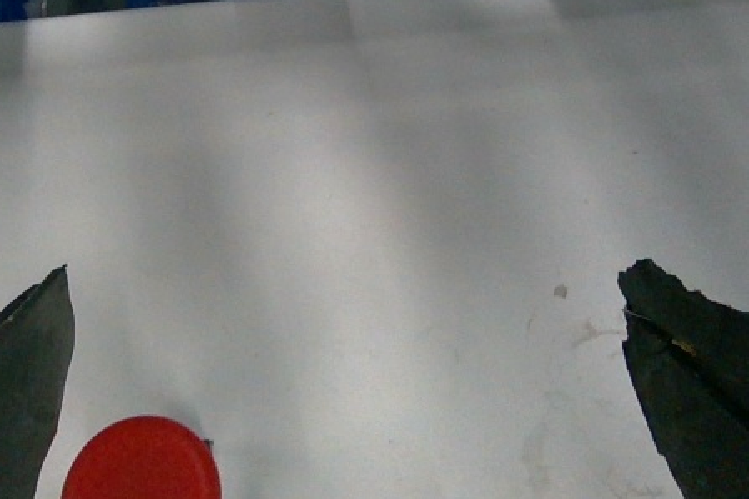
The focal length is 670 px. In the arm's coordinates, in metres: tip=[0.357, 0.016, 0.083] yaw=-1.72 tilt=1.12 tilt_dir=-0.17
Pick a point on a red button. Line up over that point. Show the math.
Red button: at (140, 479)
Spot straight below the gripper: (303, 470)
Offset right in the picture ≈ -0.041 m
Offset up in the picture ≈ -0.013 m
Picture right, in the arm's axes = (cos(yaw), sin(yaw)) = (cos(-1.72), sin(-1.72)) = (-0.149, -0.989)
Picture up, in the arm's axes = (-sin(yaw), cos(yaw)) = (0.989, -0.149)
Move = offset right * picture right + offset up * picture up = -0.041 * (-0.149, -0.989) + (-0.013) * (0.989, -0.149) = (-0.007, 0.042) m
New position = tip + move = (0.357, 0.016) + (-0.007, 0.042) = (0.350, 0.058) m
Length of the move = sqrt((-0.007)^2 + 0.042^2) = 0.043 m
Lined up before the move (within 0.02 m)? 0.043 >= 0.02, so no
